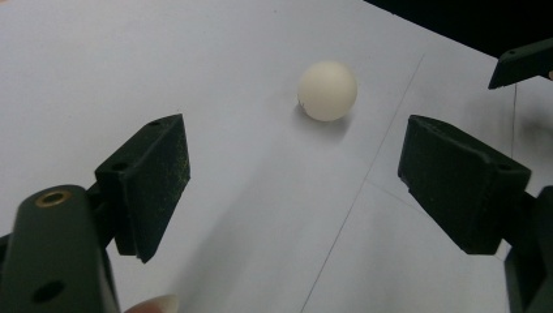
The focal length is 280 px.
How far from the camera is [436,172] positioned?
0.08 m

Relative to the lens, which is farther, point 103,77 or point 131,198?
point 103,77

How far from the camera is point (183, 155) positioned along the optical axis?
0.10 meters

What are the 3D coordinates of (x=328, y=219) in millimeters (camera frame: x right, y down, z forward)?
(29, 35, 158)

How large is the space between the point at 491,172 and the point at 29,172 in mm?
193

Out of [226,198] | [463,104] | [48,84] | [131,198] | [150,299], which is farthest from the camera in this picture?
[463,104]

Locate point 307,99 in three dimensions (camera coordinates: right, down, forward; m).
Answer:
(0.020, -0.037, 0.182)

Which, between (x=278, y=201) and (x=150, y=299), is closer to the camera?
(x=150, y=299)

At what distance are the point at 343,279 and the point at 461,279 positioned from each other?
6.7 centimetres

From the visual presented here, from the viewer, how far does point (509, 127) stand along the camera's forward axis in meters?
0.24

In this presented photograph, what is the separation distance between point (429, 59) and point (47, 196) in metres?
0.33

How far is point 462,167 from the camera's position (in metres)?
0.07

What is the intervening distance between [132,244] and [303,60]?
0.696ft

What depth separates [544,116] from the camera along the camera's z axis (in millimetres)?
261

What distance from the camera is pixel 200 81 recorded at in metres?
0.21

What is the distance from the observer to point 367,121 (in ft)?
0.70

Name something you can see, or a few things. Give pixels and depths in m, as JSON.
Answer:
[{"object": "ball", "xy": [326, 89], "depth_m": 0.174}]

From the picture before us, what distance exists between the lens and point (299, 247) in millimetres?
146
